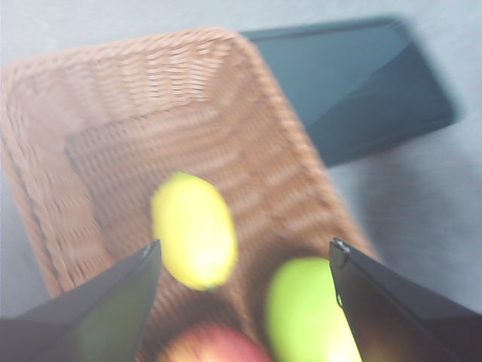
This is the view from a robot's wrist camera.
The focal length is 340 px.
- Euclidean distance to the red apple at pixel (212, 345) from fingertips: 3 inches.
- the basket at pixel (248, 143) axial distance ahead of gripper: 7 inches.
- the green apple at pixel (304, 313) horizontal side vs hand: Right.
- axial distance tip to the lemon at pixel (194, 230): 3 inches.
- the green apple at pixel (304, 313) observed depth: 8 inches.
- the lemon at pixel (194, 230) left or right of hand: Left.
